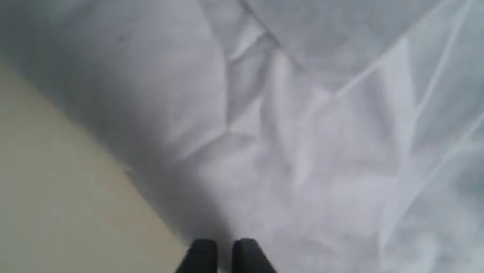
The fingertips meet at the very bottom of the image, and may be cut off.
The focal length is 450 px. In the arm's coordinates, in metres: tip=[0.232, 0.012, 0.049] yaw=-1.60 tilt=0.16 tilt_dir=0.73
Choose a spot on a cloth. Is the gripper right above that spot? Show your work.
Cloth: at (298, 99)
Going straight down, the gripper lands at: (230, 219)
Gap right in the picture ≈ 0.021 m
Gap up in the picture ≈ 0.041 m
Picture right, in the arm's axes = (cos(yaw), sin(yaw)) = (cos(-1.60), sin(-1.60)) = (-0.029, -1.000)
Picture up, in the arm's axes = (-sin(yaw), cos(yaw)) = (1.000, -0.029)
Move = gap right * picture right + gap up * picture up = 0.021 * (-0.029, -1.000) + 0.041 * (1.000, -0.029) = (0.040, -0.022) m
Target = tip + move = (0.232, 0.012) + (0.040, -0.022) = (0.272, -0.010) m
Length of the move = sqrt(0.040^2 + (-0.022)^2) = 0.046 m
Lined up (within 0.02 m)? 0.046 >= 0.02, so no
